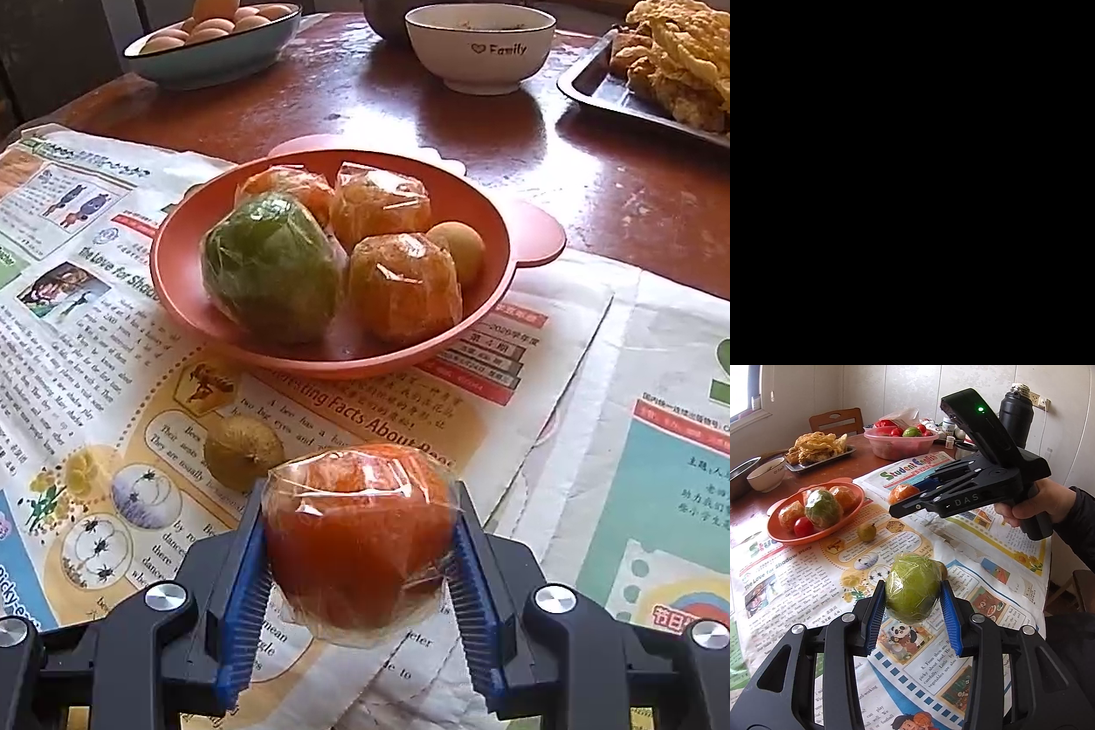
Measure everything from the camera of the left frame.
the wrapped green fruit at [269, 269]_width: 5 cm
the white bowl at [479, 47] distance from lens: 31 cm
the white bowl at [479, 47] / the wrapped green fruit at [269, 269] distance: 26 cm
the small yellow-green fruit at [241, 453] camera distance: 15 cm
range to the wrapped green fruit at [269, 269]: 16 cm
